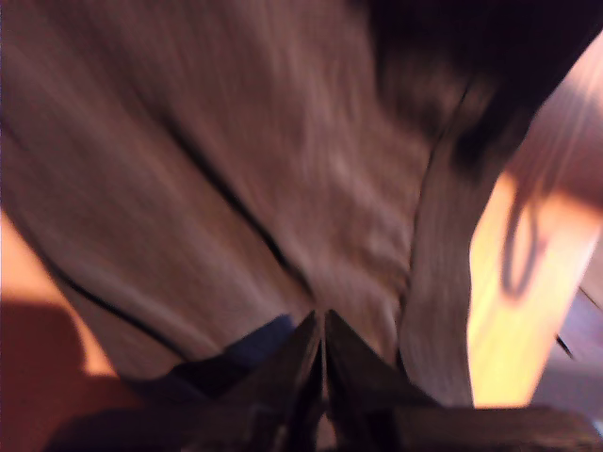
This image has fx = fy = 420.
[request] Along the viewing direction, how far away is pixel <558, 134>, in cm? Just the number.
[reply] 23
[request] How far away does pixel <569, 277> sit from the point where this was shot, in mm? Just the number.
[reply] 235
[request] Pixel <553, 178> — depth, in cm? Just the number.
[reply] 23
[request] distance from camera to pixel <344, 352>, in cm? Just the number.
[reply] 10
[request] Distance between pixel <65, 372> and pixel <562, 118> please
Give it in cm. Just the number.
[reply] 26
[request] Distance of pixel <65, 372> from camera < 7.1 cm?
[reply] no
